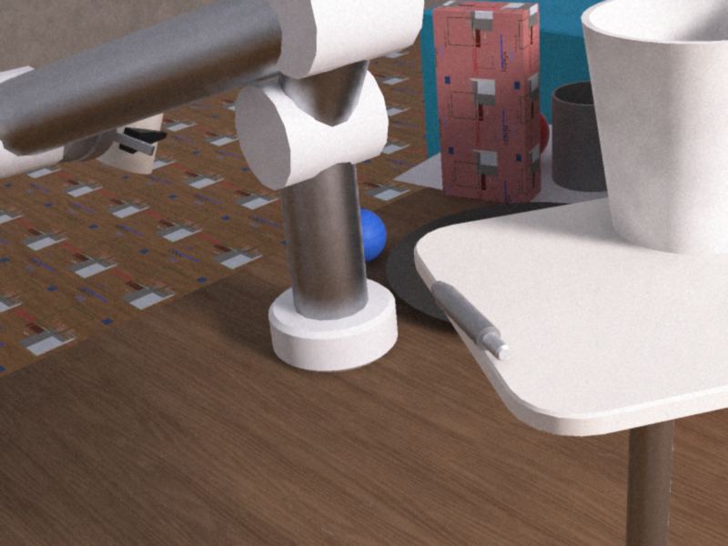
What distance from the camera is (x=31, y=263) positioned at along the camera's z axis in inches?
114.67

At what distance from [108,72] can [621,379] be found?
48.3cm

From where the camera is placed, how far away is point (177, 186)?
335.8cm

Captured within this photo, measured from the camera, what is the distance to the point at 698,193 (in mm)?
369

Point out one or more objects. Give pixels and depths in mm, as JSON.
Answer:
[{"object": "box", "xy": [489, 99], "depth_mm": 989}]

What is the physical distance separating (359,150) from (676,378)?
1.447 ft

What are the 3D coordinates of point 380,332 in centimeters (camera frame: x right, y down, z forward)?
(1.2, 4.4, 77.4)

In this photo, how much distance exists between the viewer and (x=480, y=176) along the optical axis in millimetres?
1029

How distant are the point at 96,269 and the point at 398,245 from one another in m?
2.056

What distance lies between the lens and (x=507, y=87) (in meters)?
0.974

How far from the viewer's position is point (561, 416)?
30.1 cm

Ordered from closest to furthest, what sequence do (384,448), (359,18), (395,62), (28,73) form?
(359,18) → (384,448) → (28,73) → (395,62)

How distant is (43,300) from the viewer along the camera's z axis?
8.843 ft

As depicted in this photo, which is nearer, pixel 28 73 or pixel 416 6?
pixel 416 6

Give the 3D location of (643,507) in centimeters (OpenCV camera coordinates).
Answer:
(11.0, 9.2, 41.0)

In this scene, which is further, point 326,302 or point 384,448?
point 326,302

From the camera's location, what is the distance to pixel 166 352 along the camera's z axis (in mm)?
822

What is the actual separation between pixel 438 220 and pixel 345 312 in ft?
0.737
